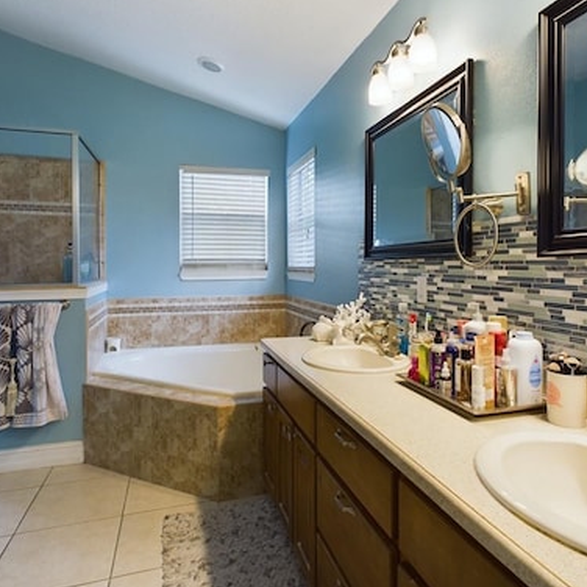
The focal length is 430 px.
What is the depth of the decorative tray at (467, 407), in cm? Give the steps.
Opposite edges: (398, 383), (545, 409)
Real span ≈ 37.3 cm
Apparent span = √((545 − 398)² + (409 − 383)²) = 149 px
Distance = focal length × real span ÷ apparent span = 430 × 37.3 ÷ 149 = 107.6 cm
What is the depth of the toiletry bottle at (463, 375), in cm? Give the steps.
Opposite edges: (463, 347), (461, 402)
Real span ≈ 14.7 cm
Apparent span = √((463 − 461)² + (402 − 347)²) = 55 px
Distance = focal length × real span ÷ apparent span = 430 × 14.7 ÷ 55 = 114.9 cm
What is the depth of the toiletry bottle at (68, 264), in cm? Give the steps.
Opposite edges: (68, 242), (67, 283)
Real span ≈ 28.4 cm
Apparent span = √((68 − 67)² + (283 − 242)²) = 41 px
Distance = focal length × real span ÷ apparent span = 430 × 28.4 ÷ 41 = 297.9 cm
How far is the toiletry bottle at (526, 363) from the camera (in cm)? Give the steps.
Opposite edges: (523, 330), (526, 407)
Real span ≈ 19.4 cm
Apparent span = √((526 − 523)² + (407 − 330)²) = 77 px
Distance = focal length × real span ÷ apparent span = 430 × 19.4 ÷ 77 = 108.3 cm
